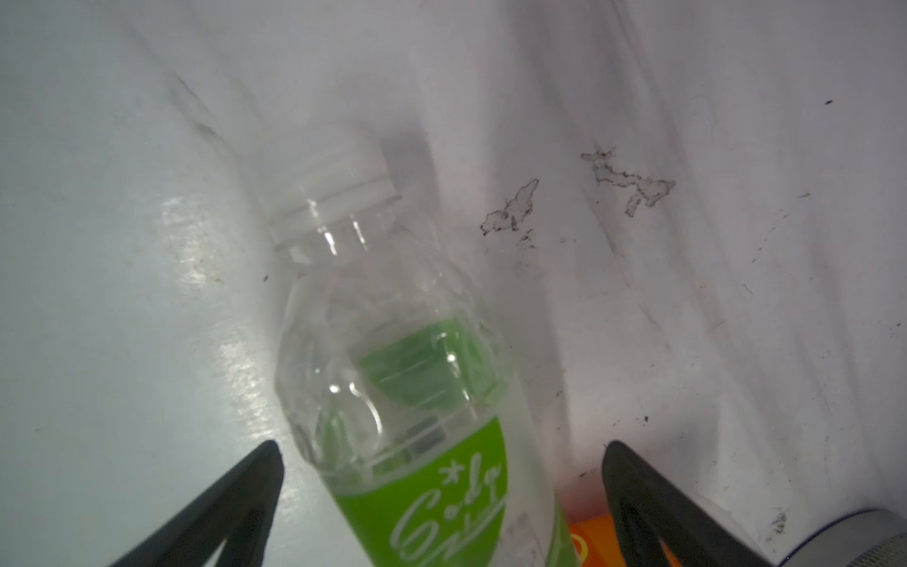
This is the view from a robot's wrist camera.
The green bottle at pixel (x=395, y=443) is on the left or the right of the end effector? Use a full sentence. To grasp the green bottle at pixel (x=395, y=443), the jaws have to slide left.
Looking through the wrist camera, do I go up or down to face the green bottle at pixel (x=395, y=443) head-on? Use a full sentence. For the fingers to point right at the green bottle at pixel (x=395, y=443), the wrist-cam view says move up.
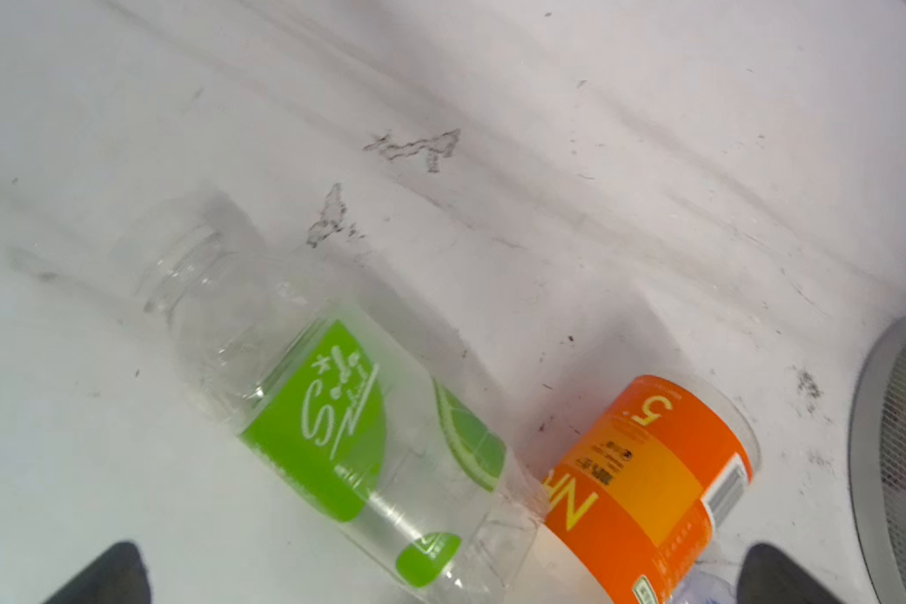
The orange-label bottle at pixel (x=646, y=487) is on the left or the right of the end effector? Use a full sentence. To grasp the orange-label bottle at pixel (x=646, y=487), the jaws have to slide right.
